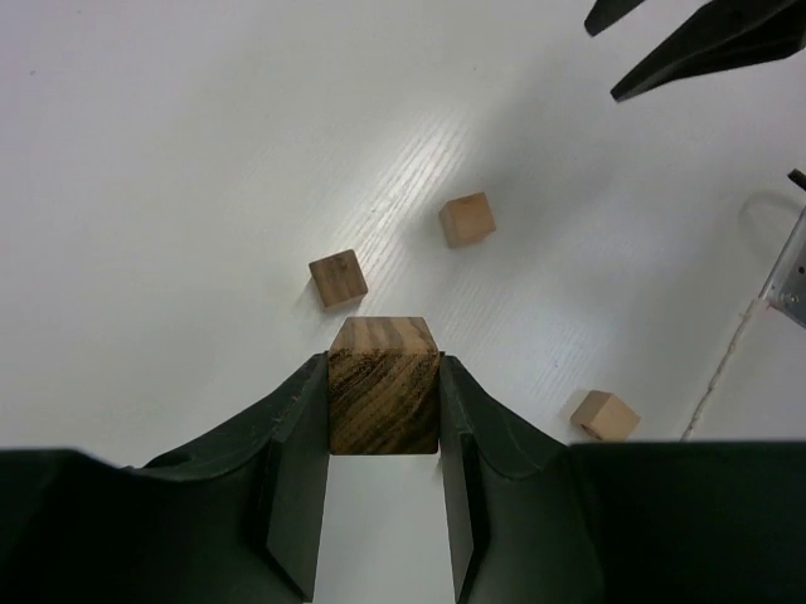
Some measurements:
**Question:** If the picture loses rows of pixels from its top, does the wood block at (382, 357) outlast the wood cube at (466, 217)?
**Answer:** Yes

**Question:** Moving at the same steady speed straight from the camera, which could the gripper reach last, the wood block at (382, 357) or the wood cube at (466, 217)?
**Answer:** The wood cube

